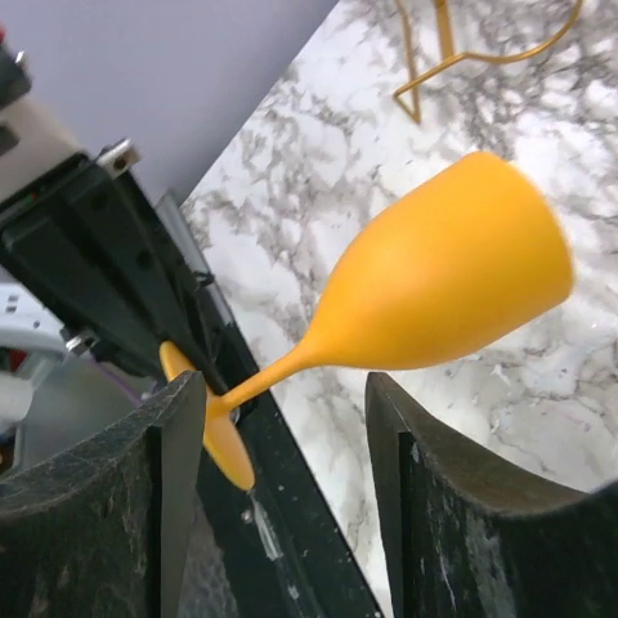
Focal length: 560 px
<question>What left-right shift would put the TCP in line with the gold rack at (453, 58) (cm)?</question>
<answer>right 12.5</answer>
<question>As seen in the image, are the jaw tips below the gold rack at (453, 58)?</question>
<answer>yep</answer>
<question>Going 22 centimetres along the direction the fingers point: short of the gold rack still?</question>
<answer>yep</answer>
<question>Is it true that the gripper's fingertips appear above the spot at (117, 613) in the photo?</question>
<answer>yep</answer>
